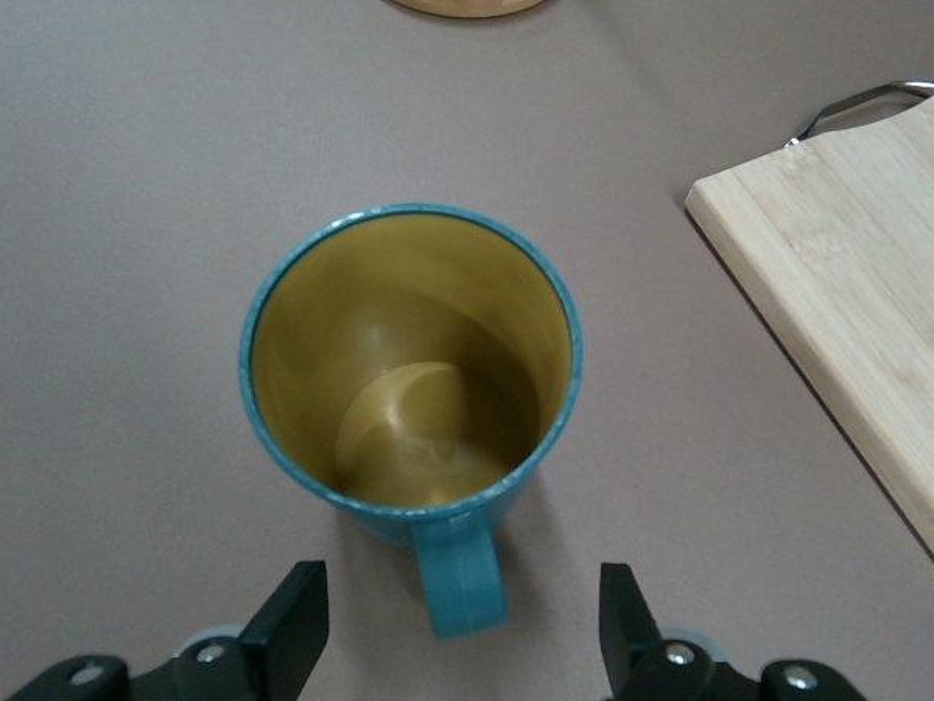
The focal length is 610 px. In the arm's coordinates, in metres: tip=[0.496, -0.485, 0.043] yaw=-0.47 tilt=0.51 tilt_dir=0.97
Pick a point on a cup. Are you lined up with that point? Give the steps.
Cup: pixel (413, 376)
Where the gripper would land: (462, 608)
Offset right in the image ≈ -0.020 m
Offset up in the image ≈ 0.088 m
Image right, in the arm's axes = (cos(yaw), sin(yaw)) = (cos(-0.47), sin(-0.47)) = (0.892, -0.453)
Image up, in the arm's axes = (-sin(yaw), cos(yaw)) = (0.453, 0.892)
Move = offset right × image right + offset up × image up = -0.020 × (0.892, -0.453) + 0.088 × (0.453, 0.892) = (0.022, 0.088) m
Goal = tip + move = (0.496, -0.485) + (0.022, 0.088) = (0.518, -0.397) m
Length of the move = √(0.022² + 0.088²) = 0.091 m
Lined up (within 0.02 m)? 0.091 ≥ 0.02, so no
